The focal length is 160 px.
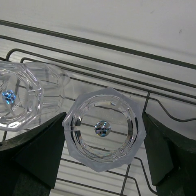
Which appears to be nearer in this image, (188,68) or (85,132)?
(85,132)

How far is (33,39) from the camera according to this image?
261 mm

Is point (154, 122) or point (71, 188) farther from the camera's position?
point (71, 188)

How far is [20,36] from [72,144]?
0.21 metres

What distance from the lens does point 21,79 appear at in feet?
0.49

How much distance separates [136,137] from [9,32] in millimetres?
258

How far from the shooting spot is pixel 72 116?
0.435 feet

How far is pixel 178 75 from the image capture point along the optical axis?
24.5cm

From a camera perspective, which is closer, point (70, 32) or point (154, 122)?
point (154, 122)

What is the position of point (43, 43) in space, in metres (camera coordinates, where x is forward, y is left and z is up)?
(0.260, 0.086, 0.087)

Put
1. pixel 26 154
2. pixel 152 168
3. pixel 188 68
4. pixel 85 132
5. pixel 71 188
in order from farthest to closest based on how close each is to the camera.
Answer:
pixel 71 188
pixel 188 68
pixel 85 132
pixel 152 168
pixel 26 154

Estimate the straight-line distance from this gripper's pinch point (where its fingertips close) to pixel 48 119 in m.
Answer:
0.08

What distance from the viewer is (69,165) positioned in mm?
263

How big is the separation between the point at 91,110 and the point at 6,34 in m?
0.22

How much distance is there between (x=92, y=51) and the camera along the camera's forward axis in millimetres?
254

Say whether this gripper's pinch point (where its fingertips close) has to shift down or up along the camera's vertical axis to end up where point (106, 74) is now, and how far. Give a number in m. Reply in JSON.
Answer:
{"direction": "up", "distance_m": 0.055}

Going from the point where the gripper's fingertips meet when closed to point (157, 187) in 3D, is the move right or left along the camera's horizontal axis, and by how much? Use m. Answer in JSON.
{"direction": "right", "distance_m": 0.033}

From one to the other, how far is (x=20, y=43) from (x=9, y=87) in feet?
0.46

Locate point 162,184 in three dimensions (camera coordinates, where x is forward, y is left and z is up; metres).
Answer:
(0.090, -0.038, -0.051)

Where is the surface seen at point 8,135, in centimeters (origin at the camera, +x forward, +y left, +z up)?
(27.0, 14.4, -6.1)

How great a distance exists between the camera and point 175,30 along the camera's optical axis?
0.24 metres

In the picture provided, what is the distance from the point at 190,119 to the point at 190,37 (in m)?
0.13

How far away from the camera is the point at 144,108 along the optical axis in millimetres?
248

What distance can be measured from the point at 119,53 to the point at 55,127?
6.75 inches

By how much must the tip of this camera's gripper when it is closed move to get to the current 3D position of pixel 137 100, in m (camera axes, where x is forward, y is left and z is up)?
(0.101, -0.056, 0.014)

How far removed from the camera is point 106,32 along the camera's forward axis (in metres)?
0.25

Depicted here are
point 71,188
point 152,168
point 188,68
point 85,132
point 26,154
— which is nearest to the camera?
point 26,154
